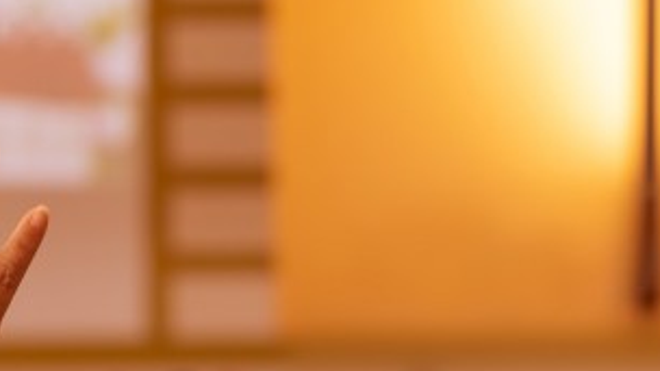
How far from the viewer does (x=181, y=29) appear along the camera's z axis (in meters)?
11.9

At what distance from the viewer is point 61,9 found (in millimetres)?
11434

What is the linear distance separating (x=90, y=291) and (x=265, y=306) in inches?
37.2

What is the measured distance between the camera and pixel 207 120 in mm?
11979

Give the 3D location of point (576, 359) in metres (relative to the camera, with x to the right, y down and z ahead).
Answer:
(1.31, 0.92, 11.92)

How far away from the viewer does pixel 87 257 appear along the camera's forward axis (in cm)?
1160

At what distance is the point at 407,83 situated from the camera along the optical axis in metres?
12.1

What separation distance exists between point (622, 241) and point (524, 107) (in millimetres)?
903

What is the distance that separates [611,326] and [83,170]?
2958mm

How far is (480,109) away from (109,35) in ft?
6.78

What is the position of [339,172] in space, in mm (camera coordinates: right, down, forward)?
(53, -71, 12177)

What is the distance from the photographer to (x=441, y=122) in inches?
477

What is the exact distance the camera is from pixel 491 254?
12.1 meters

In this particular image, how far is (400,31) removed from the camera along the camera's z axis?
12.1 m

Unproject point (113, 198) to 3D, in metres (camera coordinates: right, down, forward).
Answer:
(-1.12, 0.07, 11.58)

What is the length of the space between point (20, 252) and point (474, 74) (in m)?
10.8

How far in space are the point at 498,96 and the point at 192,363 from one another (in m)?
2.18

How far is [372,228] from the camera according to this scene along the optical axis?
476 inches
